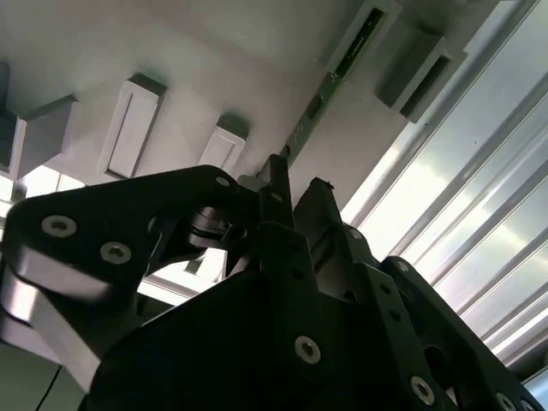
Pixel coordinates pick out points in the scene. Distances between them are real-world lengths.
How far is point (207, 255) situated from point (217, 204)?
0.136m

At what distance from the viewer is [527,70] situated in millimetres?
175

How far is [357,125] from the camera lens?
183 mm

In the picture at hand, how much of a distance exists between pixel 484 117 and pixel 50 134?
23.0 centimetres

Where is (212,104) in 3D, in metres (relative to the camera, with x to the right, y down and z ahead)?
(-0.031, -0.052, 0.177)

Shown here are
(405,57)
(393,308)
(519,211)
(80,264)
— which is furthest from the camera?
(519,211)

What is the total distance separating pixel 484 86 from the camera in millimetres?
179

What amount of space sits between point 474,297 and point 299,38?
22.6 cm

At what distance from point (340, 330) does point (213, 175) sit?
0.066m

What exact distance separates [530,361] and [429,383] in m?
0.307

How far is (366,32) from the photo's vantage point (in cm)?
14.1

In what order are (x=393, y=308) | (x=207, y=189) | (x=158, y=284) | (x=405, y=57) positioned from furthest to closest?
(x=158, y=284) > (x=405, y=57) > (x=207, y=189) > (x=393, y=308)

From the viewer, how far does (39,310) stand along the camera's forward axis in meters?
0.068

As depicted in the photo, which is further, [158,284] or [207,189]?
[158,284]

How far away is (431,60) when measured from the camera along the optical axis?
0.144 meters

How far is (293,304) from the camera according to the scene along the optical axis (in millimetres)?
73

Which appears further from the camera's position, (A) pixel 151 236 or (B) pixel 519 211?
(B) pixel 519 211

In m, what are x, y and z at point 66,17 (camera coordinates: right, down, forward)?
(-0.096, -0.087, 0.157)

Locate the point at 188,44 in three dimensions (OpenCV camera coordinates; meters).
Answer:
(-0.040, -0.076, 0.162)

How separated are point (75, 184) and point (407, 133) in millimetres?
202

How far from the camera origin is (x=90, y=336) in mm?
63

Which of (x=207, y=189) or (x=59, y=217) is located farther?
(x=207, y=189)

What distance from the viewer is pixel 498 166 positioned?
0.202m
